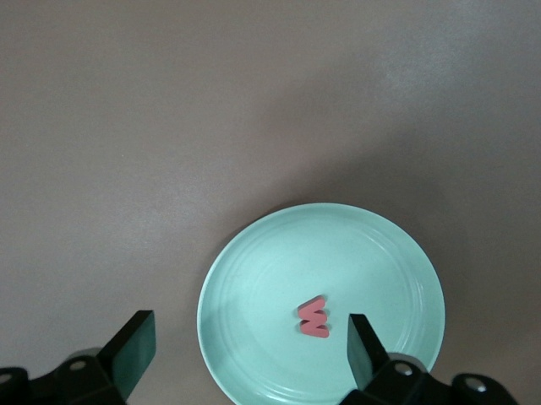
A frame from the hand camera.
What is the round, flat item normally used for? It is normally used for serving or holding food.
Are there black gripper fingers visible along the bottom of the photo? Yes, two black gripper fingers show along the bottom edge.
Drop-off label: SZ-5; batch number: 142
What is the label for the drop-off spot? The drop-off label is SZ-5.
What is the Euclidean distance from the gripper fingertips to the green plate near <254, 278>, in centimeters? 11.6 cm
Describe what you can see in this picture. A small reddish-pink letter-shaped piece lies on a round mint-green plate on a plain greyish surface, with two black gripper fingers in the foreground.
